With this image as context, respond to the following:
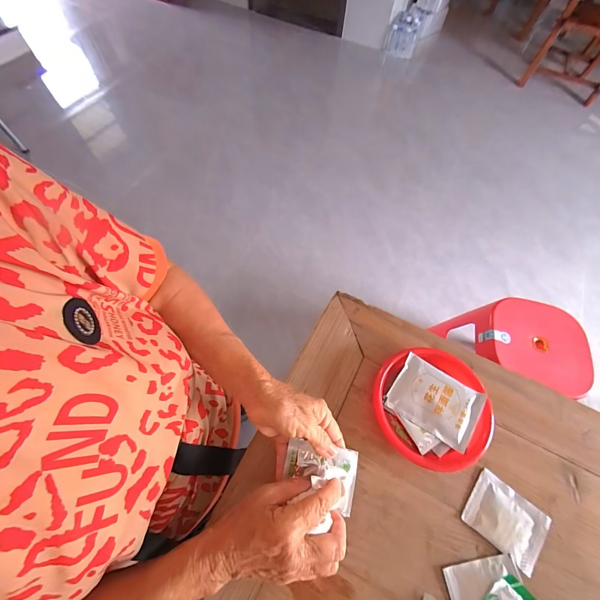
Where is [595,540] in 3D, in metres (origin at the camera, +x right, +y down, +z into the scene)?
(0.326, 0.266, 0.317)

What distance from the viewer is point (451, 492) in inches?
13.24

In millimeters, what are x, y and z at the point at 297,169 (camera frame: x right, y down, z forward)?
(-14, -836, 1845)

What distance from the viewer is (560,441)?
36.3 cm

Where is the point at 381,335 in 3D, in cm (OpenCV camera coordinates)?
(12.2, 5.2, 42.9)

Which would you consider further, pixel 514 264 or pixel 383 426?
pixel 514 264

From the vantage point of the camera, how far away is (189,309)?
32.7 cm

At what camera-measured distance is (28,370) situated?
0.568 feet

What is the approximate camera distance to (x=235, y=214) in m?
1.590

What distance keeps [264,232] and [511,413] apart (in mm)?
1326

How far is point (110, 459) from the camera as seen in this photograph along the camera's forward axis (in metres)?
0.225

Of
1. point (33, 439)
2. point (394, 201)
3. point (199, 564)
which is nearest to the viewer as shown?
point (33, 439)

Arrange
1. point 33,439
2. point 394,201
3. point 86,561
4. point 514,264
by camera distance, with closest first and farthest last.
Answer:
point 33,439
point 86,561
point 514,264
point 394,201

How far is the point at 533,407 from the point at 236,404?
0.400 meters

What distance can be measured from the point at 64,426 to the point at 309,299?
3.984ft

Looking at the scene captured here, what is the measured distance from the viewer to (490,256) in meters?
1.491

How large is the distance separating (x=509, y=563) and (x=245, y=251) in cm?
140.9

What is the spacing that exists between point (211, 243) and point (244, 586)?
1.416 meters

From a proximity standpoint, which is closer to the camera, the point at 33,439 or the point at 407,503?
the point at 33,439

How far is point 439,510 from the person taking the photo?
32.8cm

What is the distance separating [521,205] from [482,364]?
5.668 feet

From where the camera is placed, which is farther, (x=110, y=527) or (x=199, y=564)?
(x=199, y=564)

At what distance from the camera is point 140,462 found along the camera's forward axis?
0.252m
